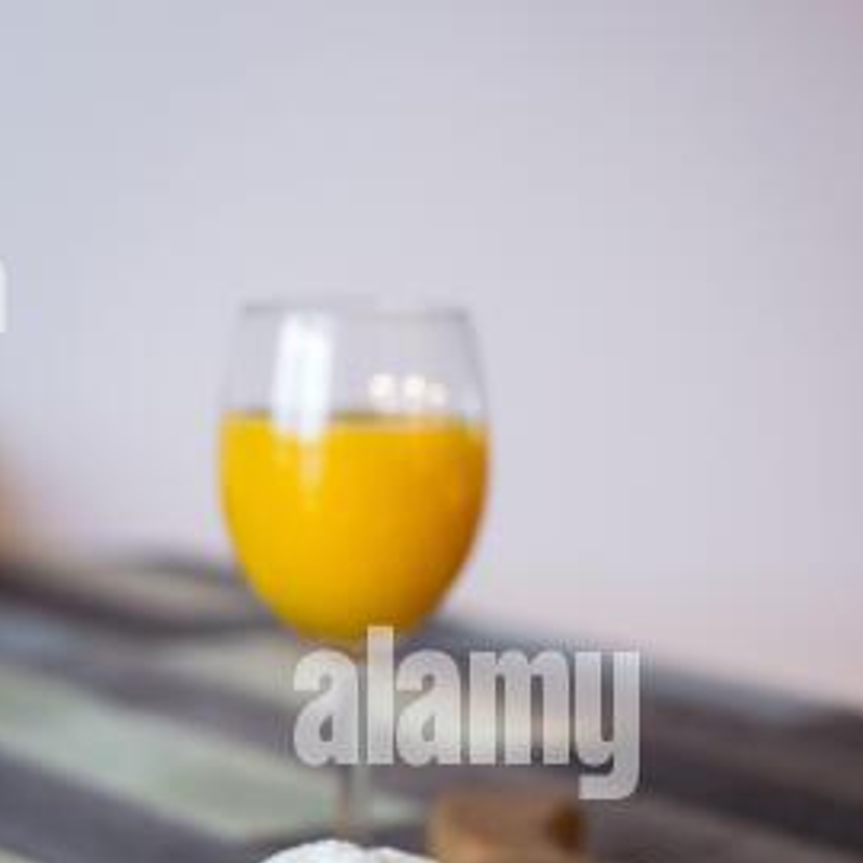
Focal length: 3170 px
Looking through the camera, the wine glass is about 1038 mm away.
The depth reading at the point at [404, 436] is 1036 mm.
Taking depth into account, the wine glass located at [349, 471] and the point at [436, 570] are 62 mm apart.
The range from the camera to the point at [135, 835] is 1090 mm.
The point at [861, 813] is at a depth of 1148 mm.
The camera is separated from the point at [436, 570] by 1085 mm.
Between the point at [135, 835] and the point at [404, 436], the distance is 171 mm.
